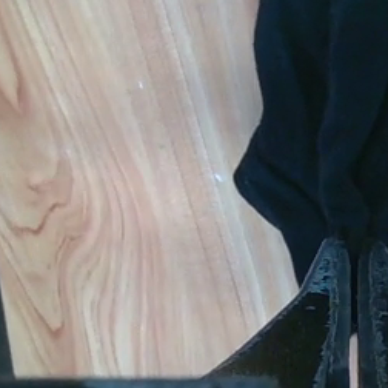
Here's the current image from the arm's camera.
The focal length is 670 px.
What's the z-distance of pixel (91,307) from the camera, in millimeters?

249mm

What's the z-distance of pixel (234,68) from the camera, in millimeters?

190mm

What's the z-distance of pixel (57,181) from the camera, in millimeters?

233mm

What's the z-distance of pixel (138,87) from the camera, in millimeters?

206mm

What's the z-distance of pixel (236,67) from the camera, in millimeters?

190mm

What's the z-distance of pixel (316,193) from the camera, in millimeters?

179mm

